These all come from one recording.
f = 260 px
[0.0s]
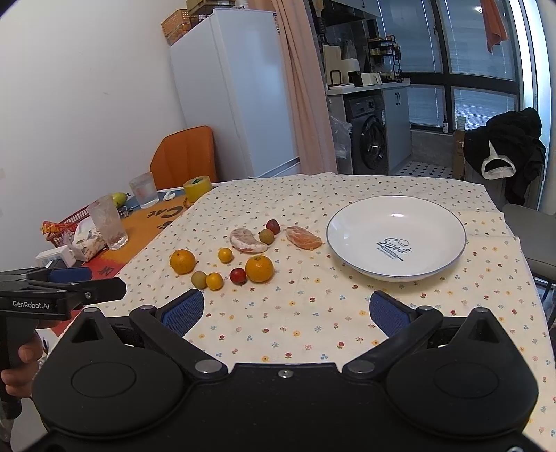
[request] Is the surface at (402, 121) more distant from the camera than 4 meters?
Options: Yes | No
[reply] No
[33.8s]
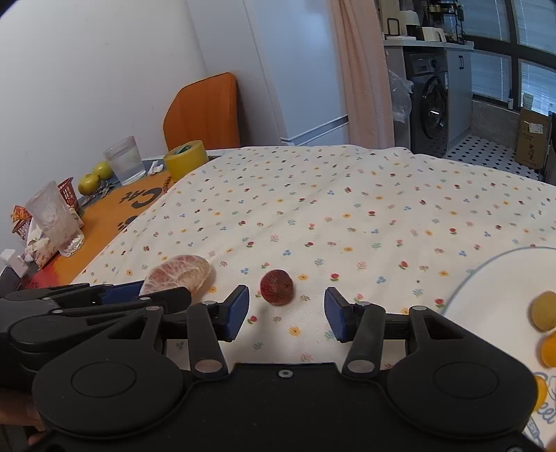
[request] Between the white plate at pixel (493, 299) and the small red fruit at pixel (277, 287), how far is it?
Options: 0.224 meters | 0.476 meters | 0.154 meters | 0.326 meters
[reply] 0.154 meters
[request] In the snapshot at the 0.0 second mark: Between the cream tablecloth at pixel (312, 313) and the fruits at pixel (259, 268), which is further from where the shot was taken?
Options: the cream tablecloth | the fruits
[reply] the fruits
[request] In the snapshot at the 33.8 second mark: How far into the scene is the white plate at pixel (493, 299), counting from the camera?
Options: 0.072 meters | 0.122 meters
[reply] 0.122 meters
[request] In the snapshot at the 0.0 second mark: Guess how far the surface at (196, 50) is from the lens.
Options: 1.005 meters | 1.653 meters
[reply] 1.005 meters
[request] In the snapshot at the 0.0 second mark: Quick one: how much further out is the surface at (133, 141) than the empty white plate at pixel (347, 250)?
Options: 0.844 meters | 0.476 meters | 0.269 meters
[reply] 0.844 meters
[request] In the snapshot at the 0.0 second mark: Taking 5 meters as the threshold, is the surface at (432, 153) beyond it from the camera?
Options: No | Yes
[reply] No
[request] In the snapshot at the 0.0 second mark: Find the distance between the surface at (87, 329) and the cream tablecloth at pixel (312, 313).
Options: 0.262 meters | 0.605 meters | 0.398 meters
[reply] 0.262 meters
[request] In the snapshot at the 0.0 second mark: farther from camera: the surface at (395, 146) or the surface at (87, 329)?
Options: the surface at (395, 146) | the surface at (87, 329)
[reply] the surface at (395, 146)
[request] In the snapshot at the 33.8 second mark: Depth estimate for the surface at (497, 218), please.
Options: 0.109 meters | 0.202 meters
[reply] 0.202 meters
